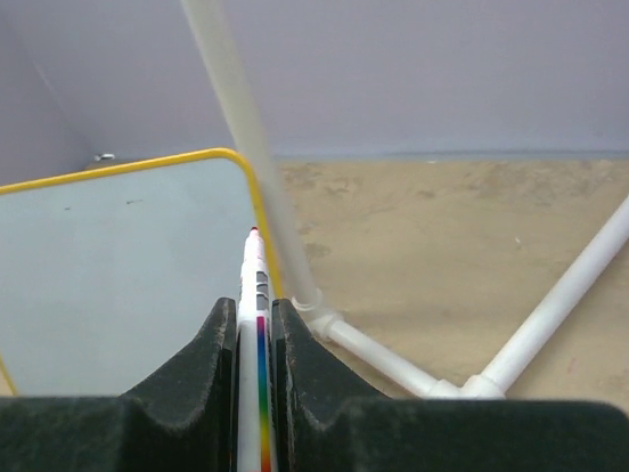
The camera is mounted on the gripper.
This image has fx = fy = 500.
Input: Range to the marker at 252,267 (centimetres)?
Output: ~17.9 centimetres.
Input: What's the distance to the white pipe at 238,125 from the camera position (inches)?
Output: ~14.8 inches.
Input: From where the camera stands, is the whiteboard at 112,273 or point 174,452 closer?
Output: Point 174,452.
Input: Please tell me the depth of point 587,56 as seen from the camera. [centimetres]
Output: ~59.6 centimetres.
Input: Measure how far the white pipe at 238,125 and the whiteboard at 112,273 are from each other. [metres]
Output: ~0.173 metres.
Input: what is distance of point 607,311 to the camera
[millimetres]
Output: ~494 millimetres.
